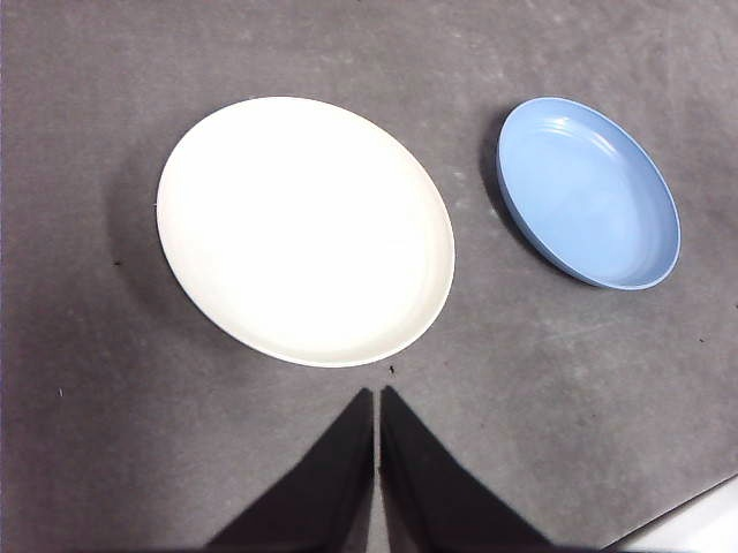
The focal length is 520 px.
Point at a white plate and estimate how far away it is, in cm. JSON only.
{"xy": [303, 229], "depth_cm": 37.6}
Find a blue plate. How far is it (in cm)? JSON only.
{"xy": [588, 190], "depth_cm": 51.5}
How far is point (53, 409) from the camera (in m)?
0.272
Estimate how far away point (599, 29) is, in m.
0.666
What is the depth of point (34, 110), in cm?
33.4
